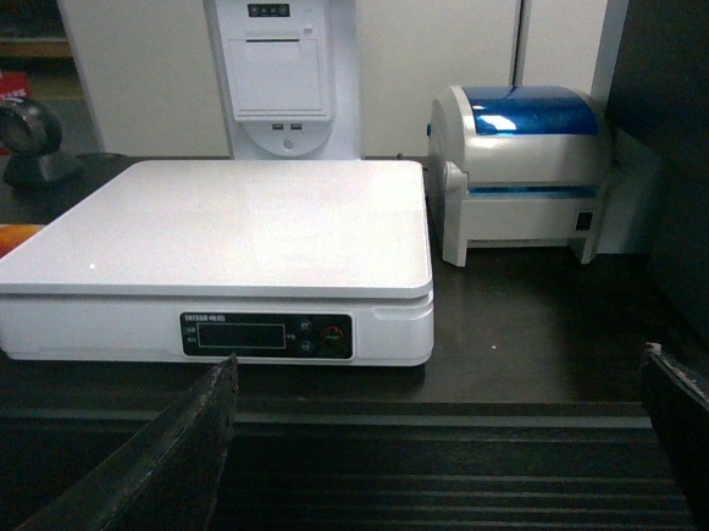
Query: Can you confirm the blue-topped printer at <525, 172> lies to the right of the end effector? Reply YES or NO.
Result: YES.
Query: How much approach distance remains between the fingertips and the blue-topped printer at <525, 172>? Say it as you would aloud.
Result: Forty centimetres.
